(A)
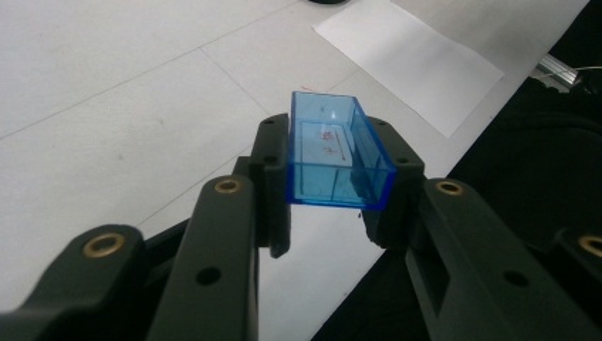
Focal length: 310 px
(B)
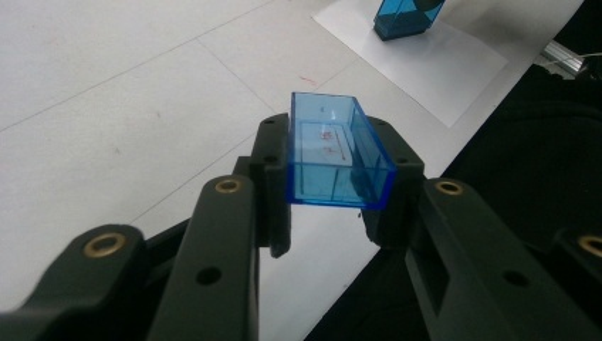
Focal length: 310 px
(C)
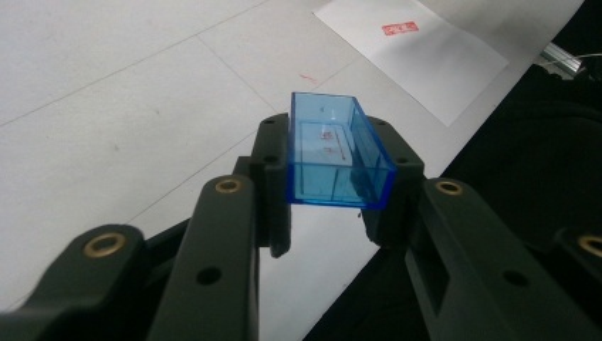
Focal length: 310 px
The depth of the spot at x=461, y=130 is 24 centimetres.
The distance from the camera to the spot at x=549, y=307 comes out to 5 centimetres.
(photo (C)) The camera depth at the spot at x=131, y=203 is 17 centimetres.
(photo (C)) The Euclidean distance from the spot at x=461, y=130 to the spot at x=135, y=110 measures 24 centimetres.
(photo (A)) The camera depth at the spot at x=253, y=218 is 7 centimetres.
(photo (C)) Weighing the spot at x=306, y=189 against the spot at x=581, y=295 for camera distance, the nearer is the spot at x=581, y=295.
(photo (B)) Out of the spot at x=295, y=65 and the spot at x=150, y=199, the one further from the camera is the spot at x=295, y=65.
